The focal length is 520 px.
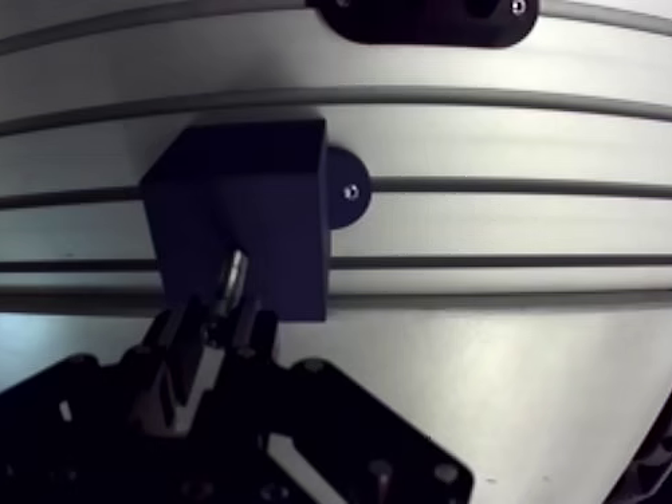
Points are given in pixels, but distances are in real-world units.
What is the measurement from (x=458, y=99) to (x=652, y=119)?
0.119 metres

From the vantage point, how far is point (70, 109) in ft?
0.820

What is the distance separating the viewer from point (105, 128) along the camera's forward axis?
0.842 ft

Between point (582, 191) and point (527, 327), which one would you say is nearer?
point (582, 191)

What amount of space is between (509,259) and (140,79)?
0.235 m

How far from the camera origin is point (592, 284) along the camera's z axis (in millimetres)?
308

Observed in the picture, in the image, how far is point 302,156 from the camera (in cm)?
21.3

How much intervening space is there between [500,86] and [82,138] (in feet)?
0.745

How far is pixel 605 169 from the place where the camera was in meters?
0.264

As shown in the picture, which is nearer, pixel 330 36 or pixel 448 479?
pixel 448 479

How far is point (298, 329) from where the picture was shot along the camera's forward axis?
321 mm

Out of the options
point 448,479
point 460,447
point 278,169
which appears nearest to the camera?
point 448,479

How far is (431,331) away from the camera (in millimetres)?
319

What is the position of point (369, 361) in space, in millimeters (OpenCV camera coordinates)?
(22, 72, 334)

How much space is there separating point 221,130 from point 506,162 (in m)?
0.150

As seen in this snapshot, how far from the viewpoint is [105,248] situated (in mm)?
299

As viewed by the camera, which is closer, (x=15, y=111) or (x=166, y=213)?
(x=166, y=213)

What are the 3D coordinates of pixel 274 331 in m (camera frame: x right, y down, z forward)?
(-0.019, 0.024, 0.156)

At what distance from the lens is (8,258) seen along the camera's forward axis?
0.304m

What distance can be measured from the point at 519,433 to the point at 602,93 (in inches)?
10.32

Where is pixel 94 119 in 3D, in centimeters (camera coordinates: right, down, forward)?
(-13.4, -7.5, 25.8)

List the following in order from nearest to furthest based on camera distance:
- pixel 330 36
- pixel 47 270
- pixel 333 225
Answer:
pixel 330 36
pixel 333 225
pixel 47 270

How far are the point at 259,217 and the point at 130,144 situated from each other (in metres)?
0.108
